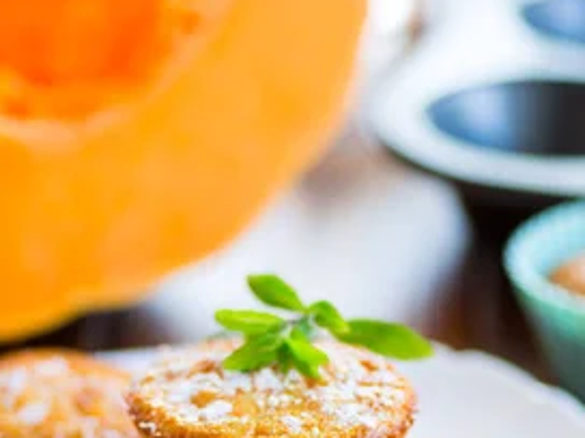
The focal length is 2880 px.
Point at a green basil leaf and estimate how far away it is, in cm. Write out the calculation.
Location: (388, 340)
Endpoints: (349, 329), (431, 351)
Span in the image = sqrt((431 - 349)^2 + (351 - 329)^2) = 85 px
Actual span: about 2.0 cm
Depth = focal length * actual span / span in the image = 2880 * 2.0 / 85 = 67.8 cm
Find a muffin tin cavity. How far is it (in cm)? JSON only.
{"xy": [551, 119], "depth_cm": 93.3}
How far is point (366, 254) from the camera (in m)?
0.936
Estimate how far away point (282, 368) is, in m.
0.675
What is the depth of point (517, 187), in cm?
86.9
